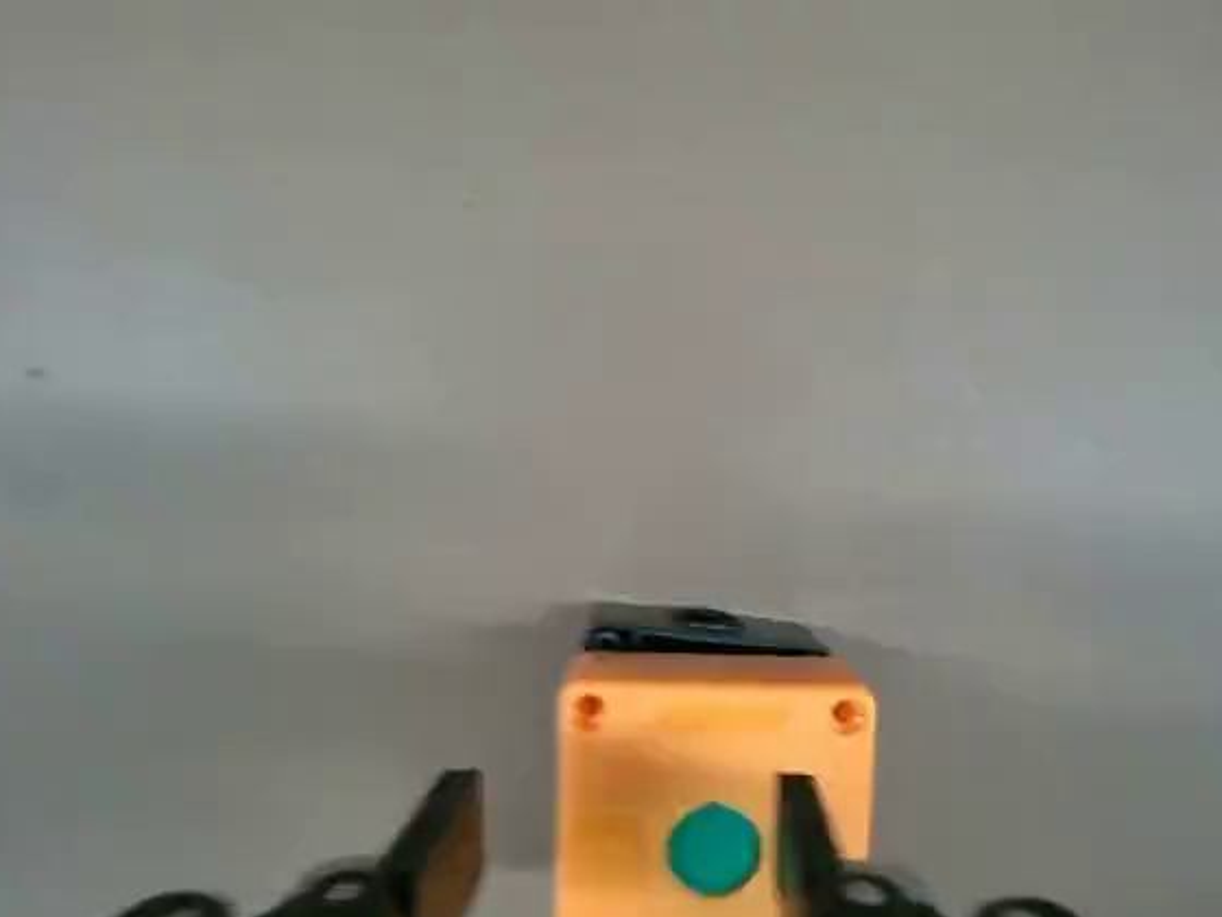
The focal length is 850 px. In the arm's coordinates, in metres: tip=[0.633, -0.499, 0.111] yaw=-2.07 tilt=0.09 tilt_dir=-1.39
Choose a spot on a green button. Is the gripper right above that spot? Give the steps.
Green button: at (712, 843)
Going straight down, the gripper lands at: (631, 753)
Error right in the picture ≈ 0.018 m
Error up in the picture ≈ -0.020 m
Picture right, in the arm's axes = (cos(yaw), sin(yaw)) = (cos(-2.07), sin(-2.07)) = (-0.479, -0.878)
Picture up, in the arm's axes = (-sin(yaw), cos(yaw)) = (0.878, -0.479)
Move = error right × picture right + error up × picture up = 0.018 × (-0.479, -0.878) + (-0.020) × (0.878, -0.479) = (-0.026, -0.006) m
New position = tip + move = (0.633, -0.499) + (-0.026, -0.006) = (0.607, -0.505) m
Distance to move = √((-0.026)² + (-0.006)²) = 0.027 m
Lined up (within 0.02 m)? 0.027 ≥ 0.02, so no
